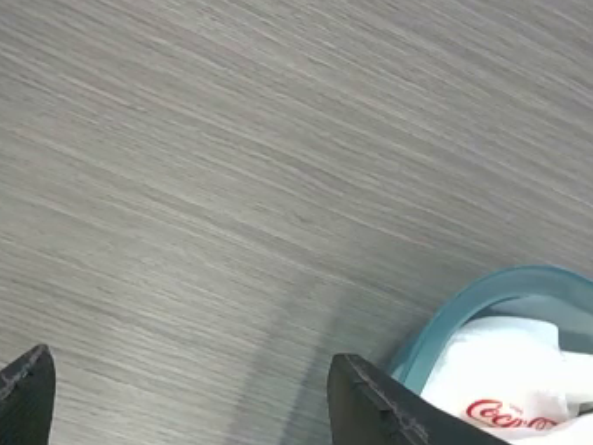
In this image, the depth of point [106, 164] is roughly 14 in.
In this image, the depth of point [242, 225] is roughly 15 in.
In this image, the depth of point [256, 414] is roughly 14 in.
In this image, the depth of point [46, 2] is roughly 14 in.
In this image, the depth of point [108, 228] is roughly 14 in.
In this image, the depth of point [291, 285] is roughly 15 in.
